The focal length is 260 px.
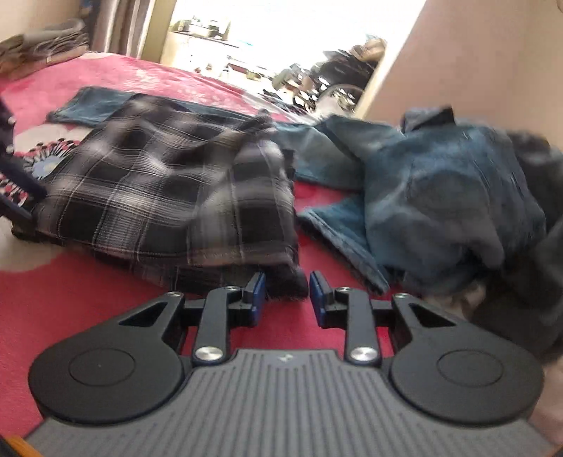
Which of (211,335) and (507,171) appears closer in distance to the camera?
(211,335)

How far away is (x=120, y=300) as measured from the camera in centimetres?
15.9

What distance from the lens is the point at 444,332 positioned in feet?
0.205

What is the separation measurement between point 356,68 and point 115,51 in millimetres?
1588

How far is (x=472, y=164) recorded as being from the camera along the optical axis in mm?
226

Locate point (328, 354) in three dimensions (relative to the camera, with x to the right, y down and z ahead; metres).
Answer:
(0.011, 0.030, 0.062)

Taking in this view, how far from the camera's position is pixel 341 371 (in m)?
0.054

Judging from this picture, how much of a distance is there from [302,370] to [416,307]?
0.052 m

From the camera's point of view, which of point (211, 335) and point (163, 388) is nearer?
point (163, 388)

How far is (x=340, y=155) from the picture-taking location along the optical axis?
1.251ft

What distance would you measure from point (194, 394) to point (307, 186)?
353 mm

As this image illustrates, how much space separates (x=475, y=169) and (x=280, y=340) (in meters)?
0.256

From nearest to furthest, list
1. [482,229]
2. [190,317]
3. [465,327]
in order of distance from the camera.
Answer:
1. [465,327]
2. [190,317]
3. [482,229]

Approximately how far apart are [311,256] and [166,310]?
0.210 metres

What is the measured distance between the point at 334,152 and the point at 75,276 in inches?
14.41

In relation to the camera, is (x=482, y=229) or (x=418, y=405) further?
(x=482, y=229)

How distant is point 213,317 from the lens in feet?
0.263

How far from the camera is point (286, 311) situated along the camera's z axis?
0.209m

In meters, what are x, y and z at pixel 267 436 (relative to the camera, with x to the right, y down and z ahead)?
(-0.003, 0.035, 0.036)

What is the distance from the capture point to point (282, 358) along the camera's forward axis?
61mm

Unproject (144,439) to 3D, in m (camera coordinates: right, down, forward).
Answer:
(-0.026, 0.037, 0.032)

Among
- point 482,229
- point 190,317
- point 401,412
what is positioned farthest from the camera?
point 482,229

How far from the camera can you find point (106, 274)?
0.546 feet
